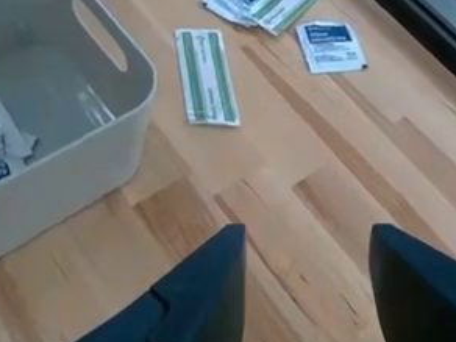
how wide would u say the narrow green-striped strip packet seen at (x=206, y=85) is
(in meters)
0.035m, roughly.
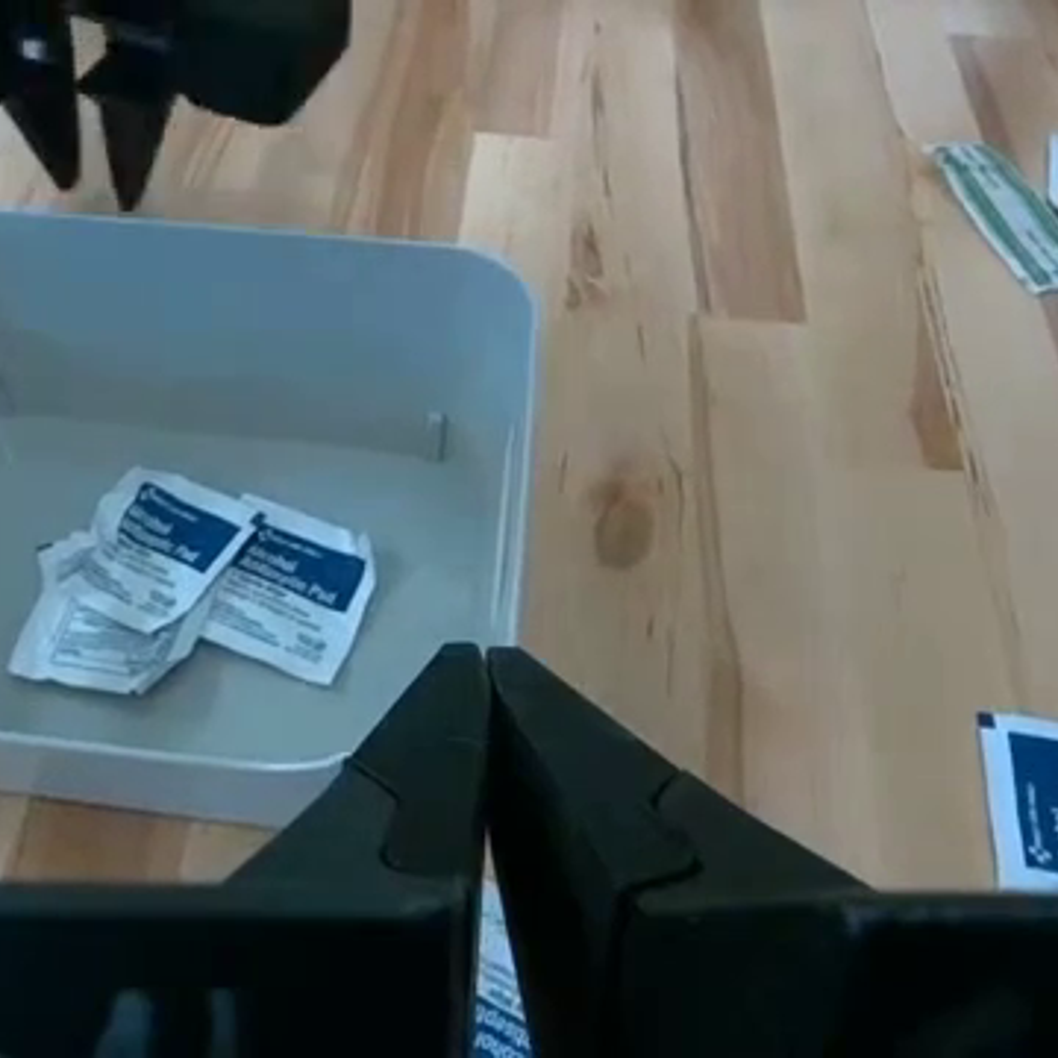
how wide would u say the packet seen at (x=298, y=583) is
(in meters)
0.042m, roughly.
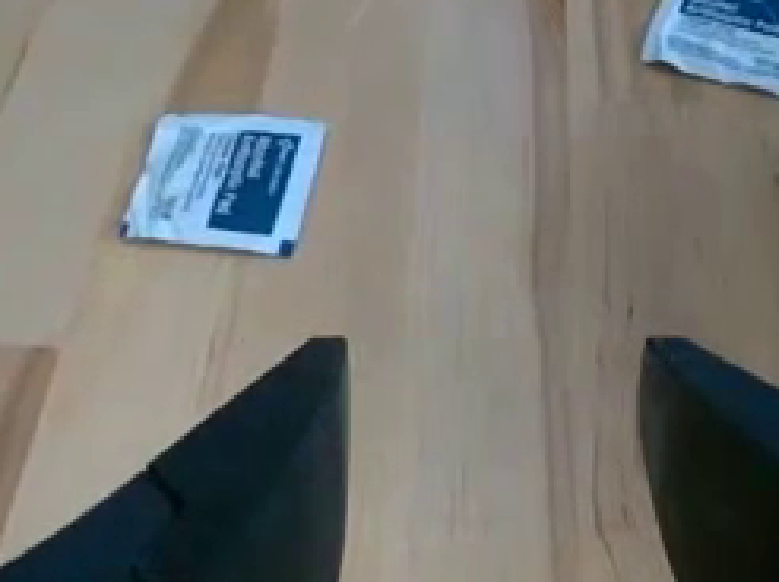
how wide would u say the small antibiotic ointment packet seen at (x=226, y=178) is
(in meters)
0.049m, roughly.
